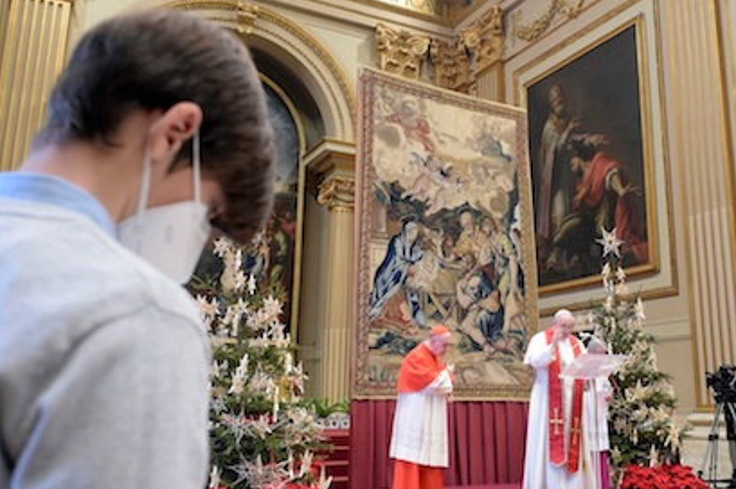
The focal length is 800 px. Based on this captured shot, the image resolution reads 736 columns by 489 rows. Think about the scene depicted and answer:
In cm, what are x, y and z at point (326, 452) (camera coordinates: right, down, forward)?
(-36, 187, 740)

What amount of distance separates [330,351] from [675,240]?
20.6 ft

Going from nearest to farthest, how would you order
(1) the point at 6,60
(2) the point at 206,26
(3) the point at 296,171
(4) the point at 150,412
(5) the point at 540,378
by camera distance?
(4) the point at 150,412, (2) the point at 206,26, (5) the point at 540,378, (1) the point at 6,60, (3) the point at 296,171

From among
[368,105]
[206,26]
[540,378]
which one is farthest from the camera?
[368,105]

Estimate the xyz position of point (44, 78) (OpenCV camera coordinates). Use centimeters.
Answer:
(-475, -248, 1238)

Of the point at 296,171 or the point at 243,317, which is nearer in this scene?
the point at 243,317

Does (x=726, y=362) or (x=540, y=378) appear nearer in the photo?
(x=540, y=378)

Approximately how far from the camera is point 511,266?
942 centimetres

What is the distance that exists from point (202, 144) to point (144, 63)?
105 mm

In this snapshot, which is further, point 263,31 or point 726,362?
point 263,31

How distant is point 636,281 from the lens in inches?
430

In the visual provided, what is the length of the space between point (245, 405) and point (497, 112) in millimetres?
5025

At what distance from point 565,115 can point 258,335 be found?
719cm

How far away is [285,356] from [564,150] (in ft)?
23.4

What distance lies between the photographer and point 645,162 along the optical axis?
35.8ft

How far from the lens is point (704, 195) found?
32.3ft

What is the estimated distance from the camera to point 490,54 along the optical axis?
14681 millimetres

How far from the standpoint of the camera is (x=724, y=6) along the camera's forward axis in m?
10.0

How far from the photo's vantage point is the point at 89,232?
0.72 meters

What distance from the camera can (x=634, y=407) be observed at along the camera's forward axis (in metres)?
7.85

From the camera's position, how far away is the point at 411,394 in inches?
262

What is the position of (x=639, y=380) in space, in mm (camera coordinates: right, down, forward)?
(2737, 1370, 7880)

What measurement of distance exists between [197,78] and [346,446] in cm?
858
